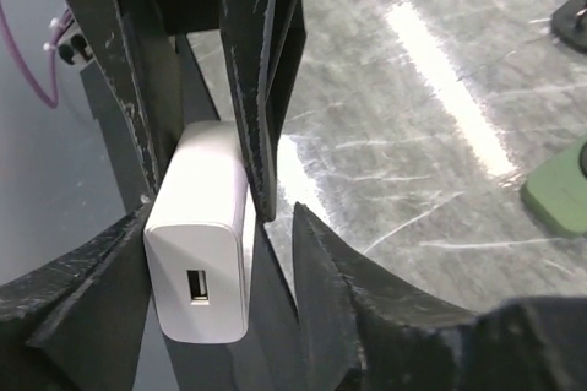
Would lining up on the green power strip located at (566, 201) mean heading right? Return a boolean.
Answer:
True
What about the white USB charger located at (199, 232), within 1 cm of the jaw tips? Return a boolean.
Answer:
False
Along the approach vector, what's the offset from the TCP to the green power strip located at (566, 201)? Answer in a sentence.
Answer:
The forward offset of the green power strip located at (566, 201) from the gripper's fingertips along the gripper's axis is 8.4 cm.
